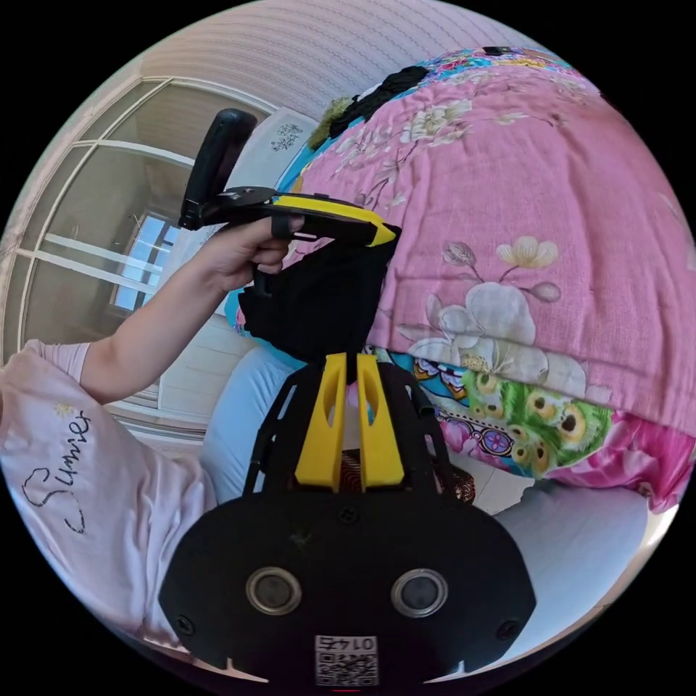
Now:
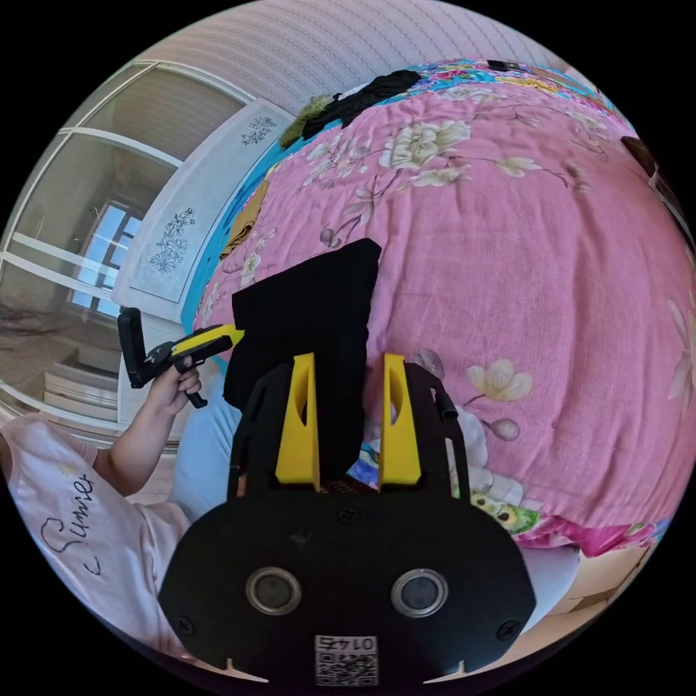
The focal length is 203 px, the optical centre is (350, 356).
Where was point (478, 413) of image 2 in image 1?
[515, 283]
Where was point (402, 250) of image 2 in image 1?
[425, 189]
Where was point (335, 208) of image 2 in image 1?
[366, 179]
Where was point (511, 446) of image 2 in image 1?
[556, 308]
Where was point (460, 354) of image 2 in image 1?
[486, 239]
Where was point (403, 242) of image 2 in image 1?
[425, 184]
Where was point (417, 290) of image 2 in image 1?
[441, 210]
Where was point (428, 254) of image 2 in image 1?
[446, 186]
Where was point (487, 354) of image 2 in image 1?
[510, 235]
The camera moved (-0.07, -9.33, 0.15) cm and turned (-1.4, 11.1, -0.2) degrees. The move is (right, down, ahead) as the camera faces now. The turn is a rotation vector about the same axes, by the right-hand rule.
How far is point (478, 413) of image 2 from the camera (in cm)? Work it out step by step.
In image 1: (515, 283)
Lens distortion: too large to triangulate
Depth ≈ 12.5 cm
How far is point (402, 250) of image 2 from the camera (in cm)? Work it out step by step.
In image 1: (425, 189)
Lens distortion: too large to triangulate
Depth ≈ 19.3 cm
